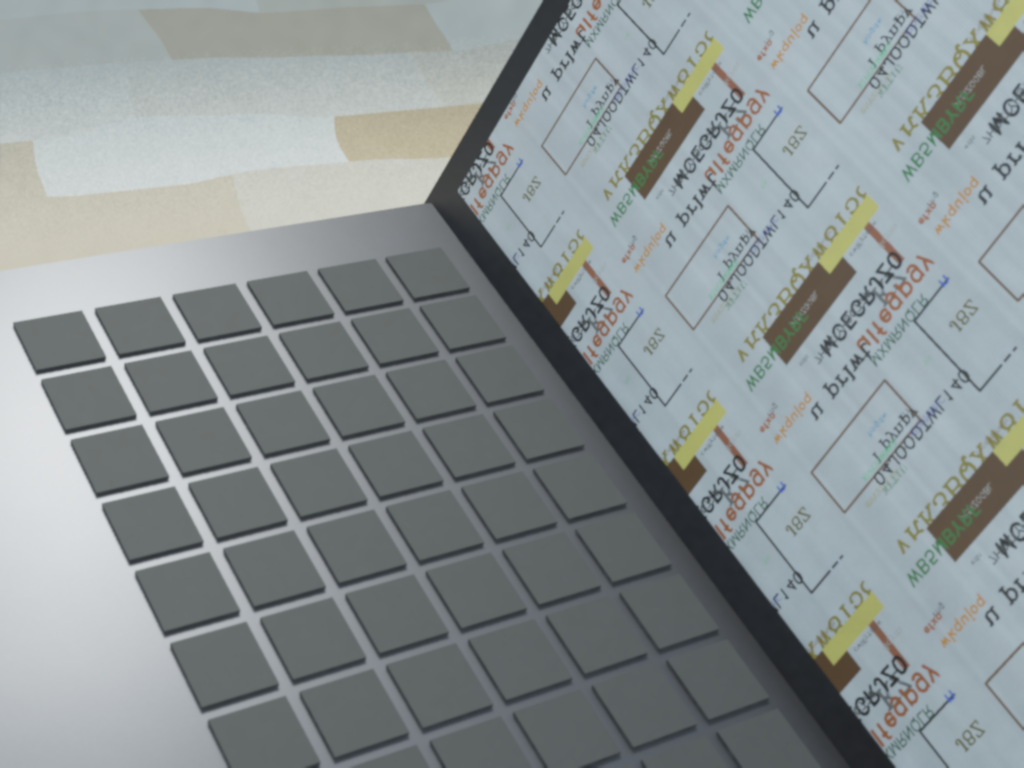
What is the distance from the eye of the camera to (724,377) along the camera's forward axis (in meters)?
0.38

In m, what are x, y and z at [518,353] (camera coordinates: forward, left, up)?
(0.421, -0.002, 0.007)

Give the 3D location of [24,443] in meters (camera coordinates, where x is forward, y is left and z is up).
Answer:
(0.363, 0.103, -0.013)

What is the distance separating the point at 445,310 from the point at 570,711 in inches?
4.70

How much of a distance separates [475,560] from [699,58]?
0.407 ft

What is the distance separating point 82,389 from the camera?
37.7 cm

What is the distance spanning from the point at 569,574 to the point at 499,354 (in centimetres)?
6.9

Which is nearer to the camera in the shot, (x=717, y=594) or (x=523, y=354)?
(x=717, y=594)

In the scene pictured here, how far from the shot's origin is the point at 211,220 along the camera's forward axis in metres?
0.45

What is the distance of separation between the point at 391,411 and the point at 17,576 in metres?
0.10

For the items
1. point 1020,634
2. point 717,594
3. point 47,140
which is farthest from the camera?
point 47,140

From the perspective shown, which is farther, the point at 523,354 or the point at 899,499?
the point at 523,354

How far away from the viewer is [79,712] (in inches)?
12.54

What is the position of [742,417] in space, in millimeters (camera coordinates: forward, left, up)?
(375, -50, -7)

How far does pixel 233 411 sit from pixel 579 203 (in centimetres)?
9.8

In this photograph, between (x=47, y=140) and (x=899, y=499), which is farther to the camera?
(x=47, y=140)

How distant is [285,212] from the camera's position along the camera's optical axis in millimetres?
458

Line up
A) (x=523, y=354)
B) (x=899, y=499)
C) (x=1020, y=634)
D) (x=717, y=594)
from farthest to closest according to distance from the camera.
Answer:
(x=523, y=354) > (x=717, y=594) > (x=899, y=499) > (x=1020, y=634)

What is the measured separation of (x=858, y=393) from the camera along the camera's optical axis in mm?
353

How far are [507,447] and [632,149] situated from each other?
0.249 ft

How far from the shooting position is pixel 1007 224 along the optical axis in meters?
0.33

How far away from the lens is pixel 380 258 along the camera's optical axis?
1.426 feet

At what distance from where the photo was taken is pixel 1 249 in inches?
16.62
